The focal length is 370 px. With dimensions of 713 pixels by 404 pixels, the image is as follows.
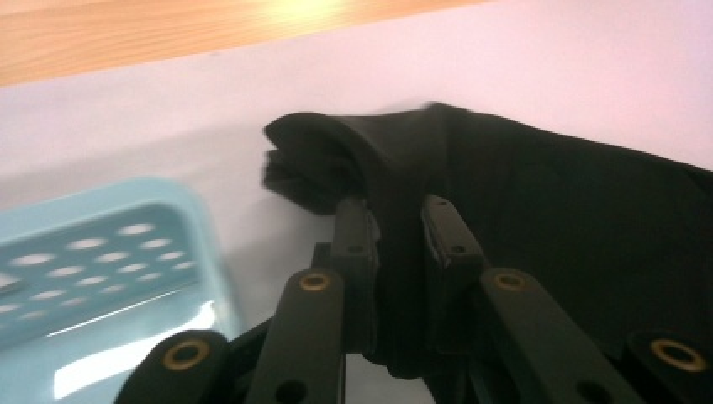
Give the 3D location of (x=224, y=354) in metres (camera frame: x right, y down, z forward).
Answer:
(-0.021, 0.025, 0.059)

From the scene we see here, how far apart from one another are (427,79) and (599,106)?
130 millimetres

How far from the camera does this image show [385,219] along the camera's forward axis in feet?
0.34

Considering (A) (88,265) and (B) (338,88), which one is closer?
(A) (88,265)

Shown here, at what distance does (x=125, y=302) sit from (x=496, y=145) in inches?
8.92

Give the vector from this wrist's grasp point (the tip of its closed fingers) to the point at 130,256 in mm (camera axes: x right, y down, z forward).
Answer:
(-94, 13, 22)

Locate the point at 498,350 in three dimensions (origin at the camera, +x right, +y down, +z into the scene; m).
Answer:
(0.025, 0.026, 0.063)

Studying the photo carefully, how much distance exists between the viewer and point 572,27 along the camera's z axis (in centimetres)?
28.8

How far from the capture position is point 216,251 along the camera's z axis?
190mm

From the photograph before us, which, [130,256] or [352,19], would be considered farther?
[352,19]

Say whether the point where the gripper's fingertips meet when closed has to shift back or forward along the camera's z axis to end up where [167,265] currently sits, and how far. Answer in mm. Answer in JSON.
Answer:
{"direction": "forward", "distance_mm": 39}

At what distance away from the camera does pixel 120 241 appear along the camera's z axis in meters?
0.12

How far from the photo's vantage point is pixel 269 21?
25.2 centimetres

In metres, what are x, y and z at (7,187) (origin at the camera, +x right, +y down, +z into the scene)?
(-0.179, -0.007, 0.186)

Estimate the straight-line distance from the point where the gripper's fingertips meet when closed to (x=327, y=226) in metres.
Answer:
0.09

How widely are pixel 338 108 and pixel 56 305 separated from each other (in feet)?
0.56

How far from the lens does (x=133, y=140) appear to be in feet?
0.67

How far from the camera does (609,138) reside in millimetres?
254

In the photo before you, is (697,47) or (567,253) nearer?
(567,253)

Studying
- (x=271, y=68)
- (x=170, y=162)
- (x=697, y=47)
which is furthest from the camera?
(x=697, y=47)

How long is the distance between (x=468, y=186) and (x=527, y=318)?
6.44 inches

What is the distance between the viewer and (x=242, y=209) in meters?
0.20

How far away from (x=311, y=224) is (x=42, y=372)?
13.6 centimetres

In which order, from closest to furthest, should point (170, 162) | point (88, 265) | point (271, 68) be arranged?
point (88, 265) < point (170, 162) < point (271, 68)

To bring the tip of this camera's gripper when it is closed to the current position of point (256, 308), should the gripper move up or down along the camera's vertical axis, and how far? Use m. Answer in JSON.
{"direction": "down", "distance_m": 0.046}

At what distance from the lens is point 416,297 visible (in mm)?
94

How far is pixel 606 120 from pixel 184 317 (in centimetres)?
29.8
